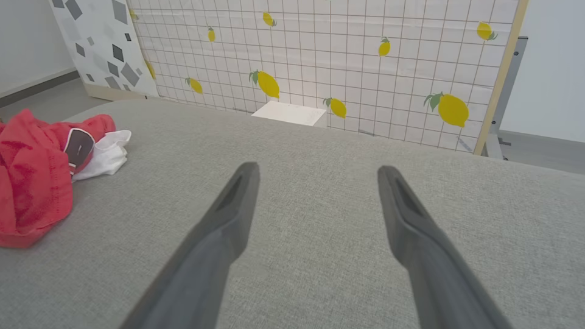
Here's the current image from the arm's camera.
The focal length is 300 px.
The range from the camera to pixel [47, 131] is 0.344 m.
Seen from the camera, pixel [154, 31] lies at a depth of 1.130 m.
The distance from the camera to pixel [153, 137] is 0.440 m.
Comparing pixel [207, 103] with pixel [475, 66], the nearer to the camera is pixel [475, 66].
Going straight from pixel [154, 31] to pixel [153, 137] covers 0.892 m.
